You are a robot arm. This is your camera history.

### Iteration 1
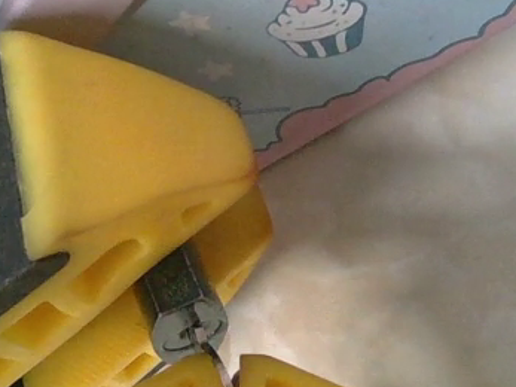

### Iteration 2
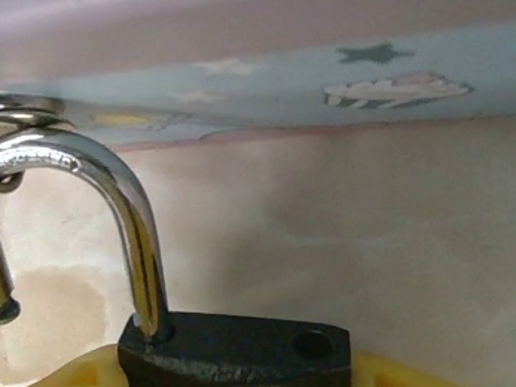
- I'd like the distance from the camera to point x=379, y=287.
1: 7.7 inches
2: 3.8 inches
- 2
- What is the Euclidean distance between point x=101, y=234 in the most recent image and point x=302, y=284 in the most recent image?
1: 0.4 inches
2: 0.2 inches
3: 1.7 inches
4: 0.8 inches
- 3
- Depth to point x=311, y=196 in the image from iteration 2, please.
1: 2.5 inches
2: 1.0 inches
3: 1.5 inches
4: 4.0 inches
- 4
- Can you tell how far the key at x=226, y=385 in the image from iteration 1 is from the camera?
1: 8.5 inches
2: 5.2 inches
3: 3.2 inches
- 3
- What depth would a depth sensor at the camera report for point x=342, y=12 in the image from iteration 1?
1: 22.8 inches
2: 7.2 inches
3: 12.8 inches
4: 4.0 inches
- 4
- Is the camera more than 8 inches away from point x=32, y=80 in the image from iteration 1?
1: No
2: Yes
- 1
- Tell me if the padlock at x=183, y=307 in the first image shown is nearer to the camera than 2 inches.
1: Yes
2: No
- 2
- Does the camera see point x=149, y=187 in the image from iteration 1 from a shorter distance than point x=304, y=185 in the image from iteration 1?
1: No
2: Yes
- 2
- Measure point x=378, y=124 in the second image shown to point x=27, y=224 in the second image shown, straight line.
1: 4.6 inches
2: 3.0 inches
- 2
